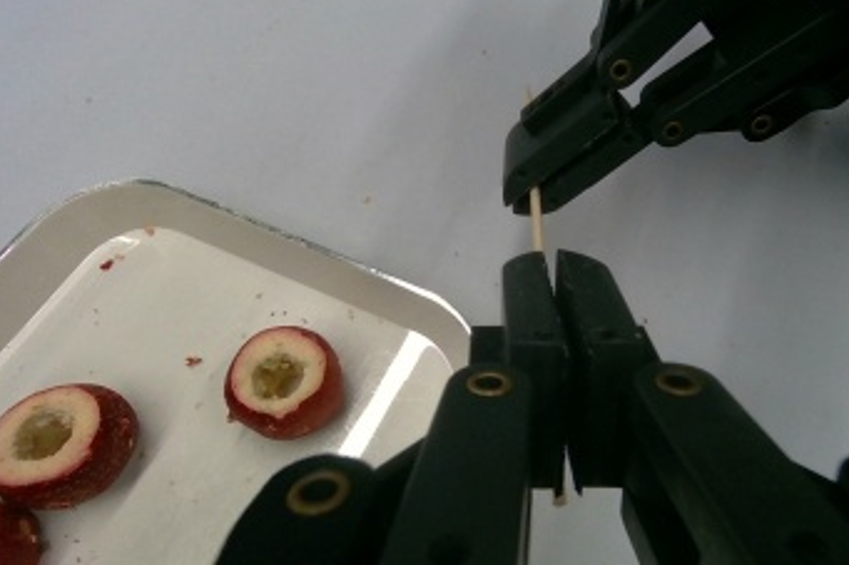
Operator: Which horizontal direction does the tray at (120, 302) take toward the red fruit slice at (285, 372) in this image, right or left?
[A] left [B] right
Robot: B
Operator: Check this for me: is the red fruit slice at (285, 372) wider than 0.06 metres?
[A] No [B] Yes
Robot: A
